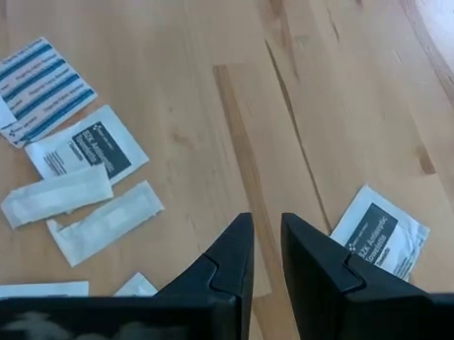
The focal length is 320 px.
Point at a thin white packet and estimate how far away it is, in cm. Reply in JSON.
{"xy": [57, 195], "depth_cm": 18.7}
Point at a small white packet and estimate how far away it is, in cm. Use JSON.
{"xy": [97, 142], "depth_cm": 20.0}
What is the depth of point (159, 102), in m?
0.21
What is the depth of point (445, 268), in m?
0.20
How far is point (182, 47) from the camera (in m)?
0.23
